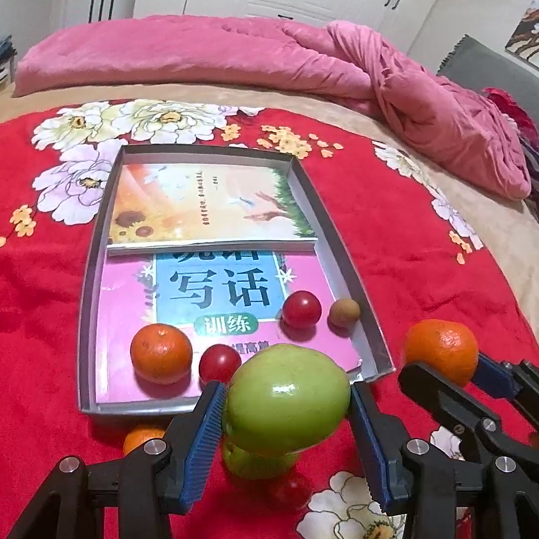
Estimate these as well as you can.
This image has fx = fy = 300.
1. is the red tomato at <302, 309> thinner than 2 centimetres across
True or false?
false
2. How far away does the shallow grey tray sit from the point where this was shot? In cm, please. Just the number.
25.2
